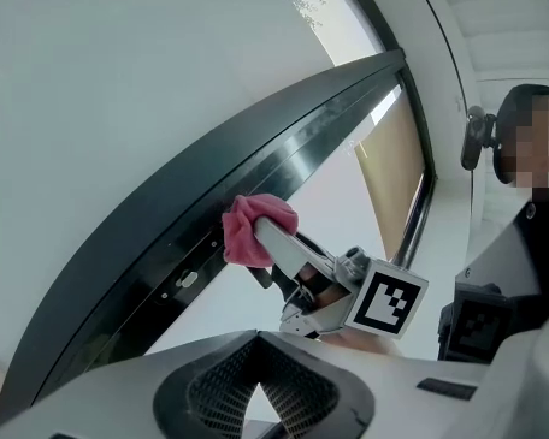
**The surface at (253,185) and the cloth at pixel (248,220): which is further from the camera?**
The surface at (253,185).

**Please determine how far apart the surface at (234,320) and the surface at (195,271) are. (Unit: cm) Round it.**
14 cm.

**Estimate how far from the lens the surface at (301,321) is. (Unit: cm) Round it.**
19 cm.

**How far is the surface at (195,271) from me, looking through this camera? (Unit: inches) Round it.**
10 in.

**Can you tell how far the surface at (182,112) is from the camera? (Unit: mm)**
264 mm.

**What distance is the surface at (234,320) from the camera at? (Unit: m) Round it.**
0.32 m.

